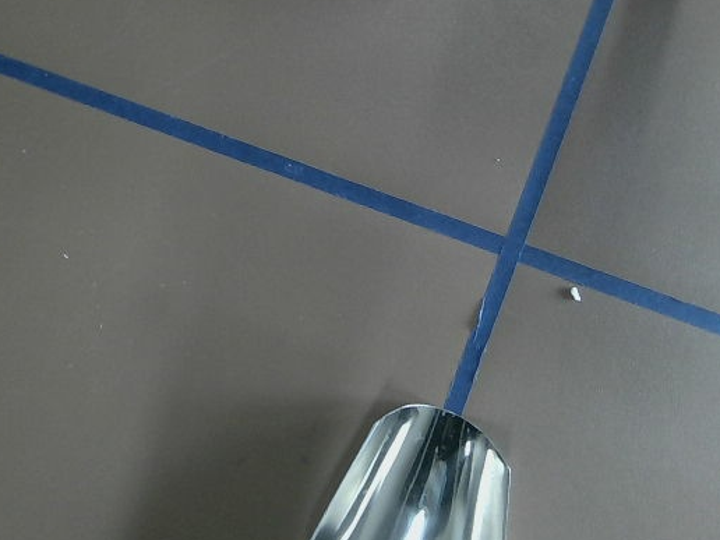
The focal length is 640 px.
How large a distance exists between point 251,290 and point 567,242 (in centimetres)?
16.3

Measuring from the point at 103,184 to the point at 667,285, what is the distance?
0.294 metres

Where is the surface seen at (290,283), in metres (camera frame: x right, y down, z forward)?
(-0.035, 0.007, 0.332)

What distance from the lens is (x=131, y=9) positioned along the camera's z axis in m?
0.343

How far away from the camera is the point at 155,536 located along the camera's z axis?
328mm

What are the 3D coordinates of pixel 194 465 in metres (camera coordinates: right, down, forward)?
(-0.084, 0.099, 0.329)

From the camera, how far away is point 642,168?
327mm

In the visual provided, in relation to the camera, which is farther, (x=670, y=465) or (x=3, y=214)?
(x=3, y=214)

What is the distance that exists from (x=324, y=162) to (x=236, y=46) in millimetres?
76

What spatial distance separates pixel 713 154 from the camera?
326mm

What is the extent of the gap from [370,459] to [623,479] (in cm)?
12.9

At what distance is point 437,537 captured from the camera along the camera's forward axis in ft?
0.989

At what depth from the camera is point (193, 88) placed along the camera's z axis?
1.113 feet

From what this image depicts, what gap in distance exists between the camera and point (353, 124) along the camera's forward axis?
0.334 meters

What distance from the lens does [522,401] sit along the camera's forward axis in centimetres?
32.3

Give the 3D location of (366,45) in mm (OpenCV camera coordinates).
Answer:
(3, -117, 336)

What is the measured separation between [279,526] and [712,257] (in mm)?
259

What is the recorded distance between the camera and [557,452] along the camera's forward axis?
1.056 ft

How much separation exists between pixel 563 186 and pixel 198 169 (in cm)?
18.8
